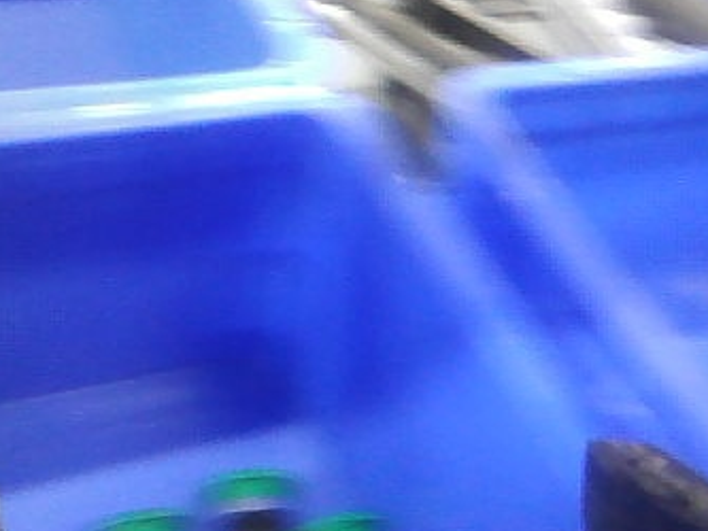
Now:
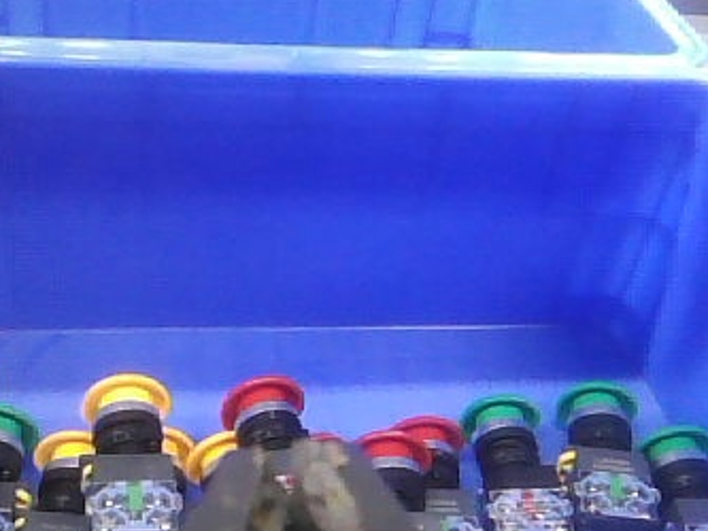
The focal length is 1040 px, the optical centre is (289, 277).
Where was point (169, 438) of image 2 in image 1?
out of view
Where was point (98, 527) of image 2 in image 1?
out of view
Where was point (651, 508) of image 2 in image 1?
out of view
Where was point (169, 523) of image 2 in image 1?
out of view
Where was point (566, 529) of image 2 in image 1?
out of view
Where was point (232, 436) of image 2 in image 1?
out of view
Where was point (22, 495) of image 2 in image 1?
out of view
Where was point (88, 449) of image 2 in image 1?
out of view
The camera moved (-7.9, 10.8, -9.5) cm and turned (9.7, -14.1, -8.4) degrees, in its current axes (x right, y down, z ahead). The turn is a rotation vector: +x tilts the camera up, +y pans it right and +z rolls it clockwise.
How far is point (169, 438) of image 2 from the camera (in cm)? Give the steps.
In image 1: out of view, so can't triangulate
Depth by eye ~ 46.6 cm
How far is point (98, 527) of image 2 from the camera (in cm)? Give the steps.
In image 1: out of view, so can't triangulate
Depth by eye ~ 39.6 cm
